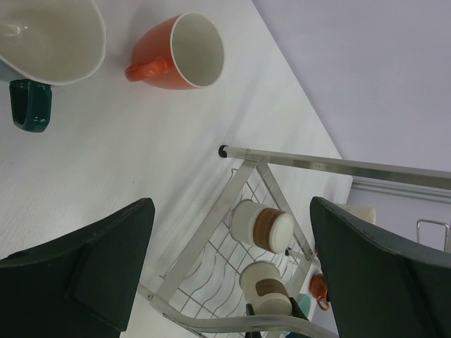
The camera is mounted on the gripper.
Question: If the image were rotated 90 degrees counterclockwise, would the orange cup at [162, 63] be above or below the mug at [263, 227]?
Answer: below

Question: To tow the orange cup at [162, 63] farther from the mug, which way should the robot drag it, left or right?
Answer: left

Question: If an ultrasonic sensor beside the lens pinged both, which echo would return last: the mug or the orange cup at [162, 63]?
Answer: the mug

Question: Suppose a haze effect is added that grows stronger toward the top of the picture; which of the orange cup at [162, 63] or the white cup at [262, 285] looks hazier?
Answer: the orange cup

